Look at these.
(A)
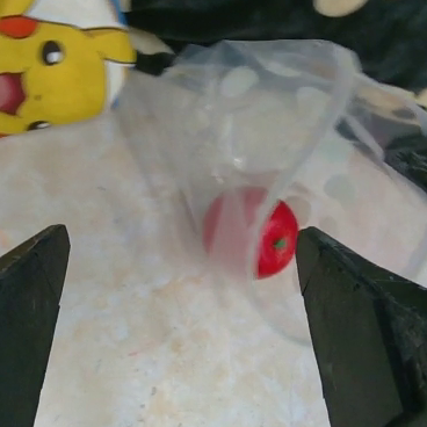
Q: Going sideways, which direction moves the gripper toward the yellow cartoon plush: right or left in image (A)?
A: left
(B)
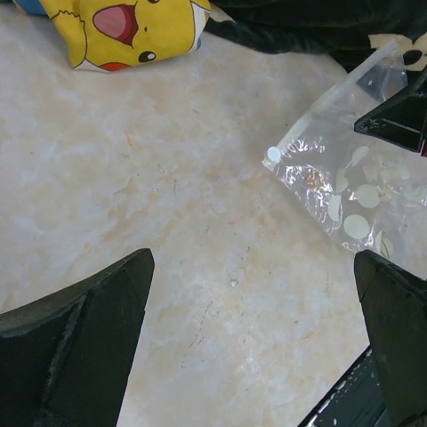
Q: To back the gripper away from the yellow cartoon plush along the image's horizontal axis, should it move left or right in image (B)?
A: right
